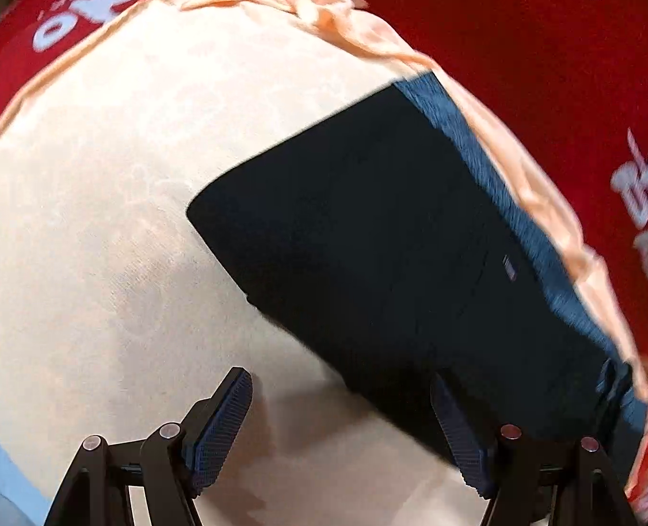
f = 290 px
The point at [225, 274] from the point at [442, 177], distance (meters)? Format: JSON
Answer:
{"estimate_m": 0.132}
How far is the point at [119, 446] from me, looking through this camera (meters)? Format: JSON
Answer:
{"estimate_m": 0.059}
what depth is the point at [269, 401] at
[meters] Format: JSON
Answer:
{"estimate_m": 0.122}
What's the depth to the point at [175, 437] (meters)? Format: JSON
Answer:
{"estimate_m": 0.064}
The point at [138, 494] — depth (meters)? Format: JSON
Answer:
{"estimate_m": 0.091}
